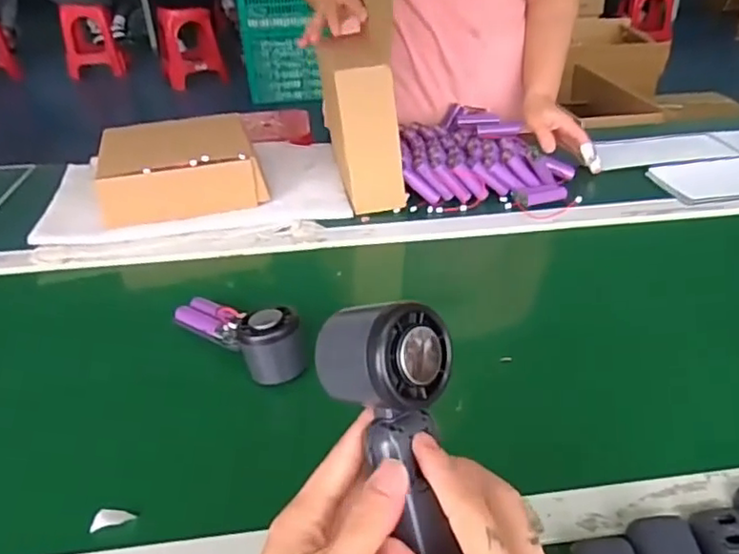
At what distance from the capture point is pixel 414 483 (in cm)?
33.1

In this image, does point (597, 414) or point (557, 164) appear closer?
point (557, 164)

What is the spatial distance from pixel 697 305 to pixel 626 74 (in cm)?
82.6

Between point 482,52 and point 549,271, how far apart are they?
18.70 inches

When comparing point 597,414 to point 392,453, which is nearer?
point 392,453

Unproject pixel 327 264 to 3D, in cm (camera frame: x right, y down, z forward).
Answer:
(-5.9, -1.8, 91.3)

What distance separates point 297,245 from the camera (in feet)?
2.62

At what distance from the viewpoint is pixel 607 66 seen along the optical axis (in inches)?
67.26

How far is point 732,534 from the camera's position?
0.41 m

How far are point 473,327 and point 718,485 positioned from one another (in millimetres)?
845

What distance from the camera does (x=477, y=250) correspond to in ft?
4.04

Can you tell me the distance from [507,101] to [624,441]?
745mm

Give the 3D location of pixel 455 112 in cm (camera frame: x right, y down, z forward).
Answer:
(13.4, -25.4, 97.9)

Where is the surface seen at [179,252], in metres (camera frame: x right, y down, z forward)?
(-0.232, -0.030, 0.795)

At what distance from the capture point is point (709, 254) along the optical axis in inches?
44.30

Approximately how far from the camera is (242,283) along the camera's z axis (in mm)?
922

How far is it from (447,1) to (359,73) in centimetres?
27.5

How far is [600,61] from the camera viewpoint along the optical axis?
1.72 m

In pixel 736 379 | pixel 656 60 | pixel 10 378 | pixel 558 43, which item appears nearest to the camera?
pixel 10 378

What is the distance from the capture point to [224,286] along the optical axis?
2.975ft

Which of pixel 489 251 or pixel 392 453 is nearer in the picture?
pixel 392 453

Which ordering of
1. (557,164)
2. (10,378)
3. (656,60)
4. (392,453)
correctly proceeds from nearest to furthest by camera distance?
1. (392,453)
2. (10,378)
3. (557,164)
4. (656,60)

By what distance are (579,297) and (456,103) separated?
50.0 centimetres
